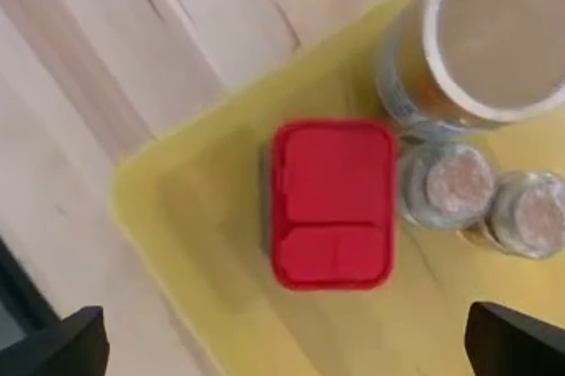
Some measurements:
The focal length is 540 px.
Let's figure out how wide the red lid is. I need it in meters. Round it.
That'd be about 0.05 meters.
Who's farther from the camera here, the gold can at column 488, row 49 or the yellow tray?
The yellow tray is the farther one.
